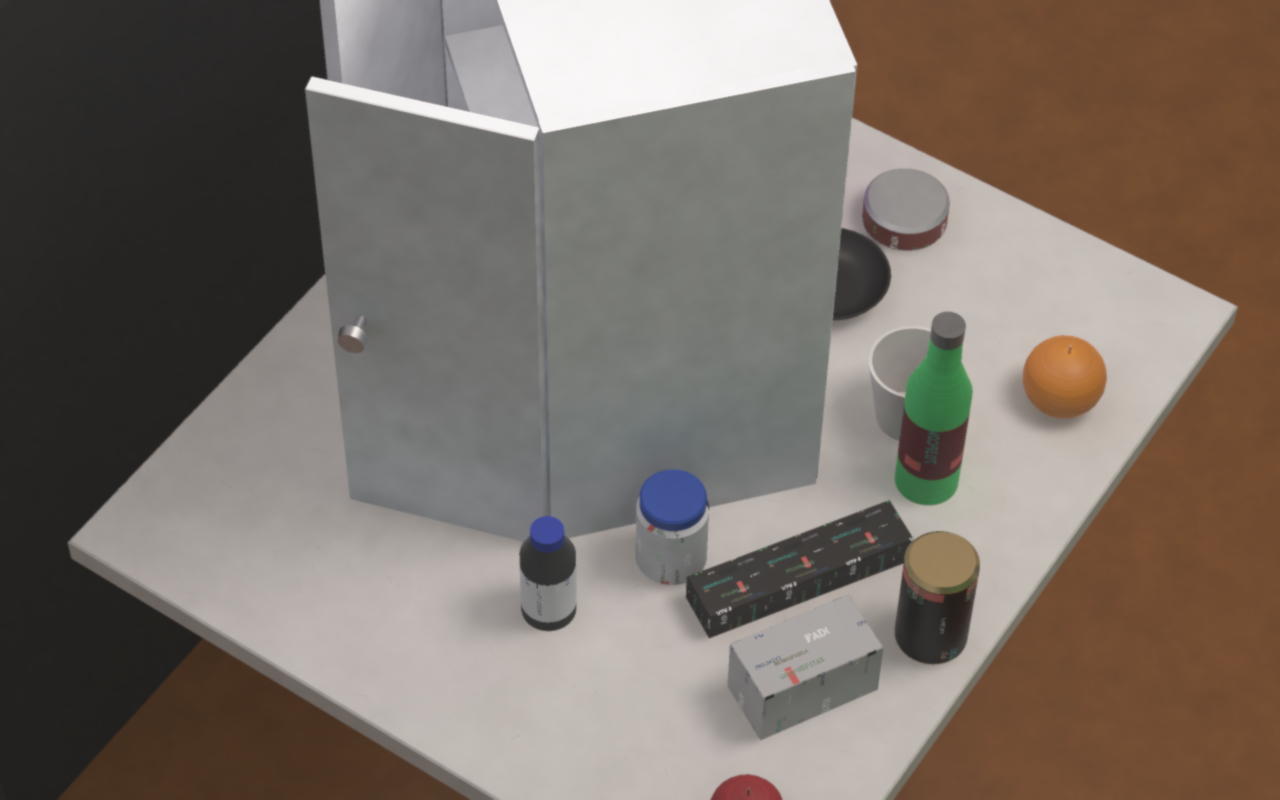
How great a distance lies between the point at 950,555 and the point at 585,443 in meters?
0.336

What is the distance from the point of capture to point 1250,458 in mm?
3833

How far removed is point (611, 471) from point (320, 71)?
27.43 inches

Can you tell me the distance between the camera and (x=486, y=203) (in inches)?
97.62

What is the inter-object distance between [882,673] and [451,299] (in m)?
0.527

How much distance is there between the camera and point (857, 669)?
270.9 cm

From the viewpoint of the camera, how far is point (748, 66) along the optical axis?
2452mm

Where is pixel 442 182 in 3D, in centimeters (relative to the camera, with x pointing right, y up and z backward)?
(-15.8, 17.4, -247.5)

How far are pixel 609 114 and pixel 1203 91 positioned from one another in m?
1.965

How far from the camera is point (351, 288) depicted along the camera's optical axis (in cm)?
261.9

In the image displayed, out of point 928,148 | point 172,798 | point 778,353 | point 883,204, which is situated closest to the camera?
point 778,353

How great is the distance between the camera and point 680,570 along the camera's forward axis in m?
2.798

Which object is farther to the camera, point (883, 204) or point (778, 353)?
point (883, 204)

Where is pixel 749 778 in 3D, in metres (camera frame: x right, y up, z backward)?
(0.093, -0.322, -2.635)

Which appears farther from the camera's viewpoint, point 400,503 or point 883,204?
point 883,204

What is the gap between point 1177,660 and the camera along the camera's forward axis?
3653 mm

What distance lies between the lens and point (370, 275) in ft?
8.522
